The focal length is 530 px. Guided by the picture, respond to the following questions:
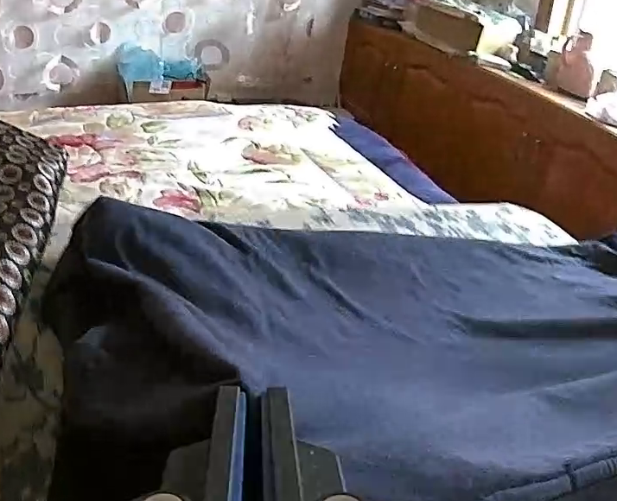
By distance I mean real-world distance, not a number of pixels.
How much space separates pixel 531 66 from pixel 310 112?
34.03 inches

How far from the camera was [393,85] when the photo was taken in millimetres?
1978

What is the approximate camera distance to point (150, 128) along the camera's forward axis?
1.195 m

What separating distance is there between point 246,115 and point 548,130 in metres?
0.873

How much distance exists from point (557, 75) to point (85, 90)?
5.478ft

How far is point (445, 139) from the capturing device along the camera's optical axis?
179.0cm

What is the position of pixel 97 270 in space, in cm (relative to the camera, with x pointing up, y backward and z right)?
(-0.9, -24.3, -10.1)

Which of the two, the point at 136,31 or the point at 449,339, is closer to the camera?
the point at 449,339

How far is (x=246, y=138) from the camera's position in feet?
4.096

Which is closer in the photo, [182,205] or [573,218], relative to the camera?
[182,205]

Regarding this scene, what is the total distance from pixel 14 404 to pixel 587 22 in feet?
6.811

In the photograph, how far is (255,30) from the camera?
1.951m

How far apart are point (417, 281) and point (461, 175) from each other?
1532 millimetres

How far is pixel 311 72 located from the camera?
2159 millimetres

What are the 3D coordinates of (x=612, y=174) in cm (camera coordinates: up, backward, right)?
(21.3, -127.6, 83.1)

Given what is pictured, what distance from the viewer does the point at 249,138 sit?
125.1cm

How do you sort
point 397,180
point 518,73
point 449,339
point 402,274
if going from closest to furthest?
point 449,339, point 402,274, point 397,180, point 518,73

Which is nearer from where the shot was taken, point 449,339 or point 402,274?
point 449,339

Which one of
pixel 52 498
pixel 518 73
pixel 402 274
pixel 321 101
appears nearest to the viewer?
pixel 52 498

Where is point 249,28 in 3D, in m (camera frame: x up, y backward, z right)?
(0.862, -1.933, -0.213)

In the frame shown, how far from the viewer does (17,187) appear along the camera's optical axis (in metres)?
0.271

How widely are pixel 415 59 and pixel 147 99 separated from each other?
968 mm

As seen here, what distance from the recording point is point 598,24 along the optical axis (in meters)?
1.619
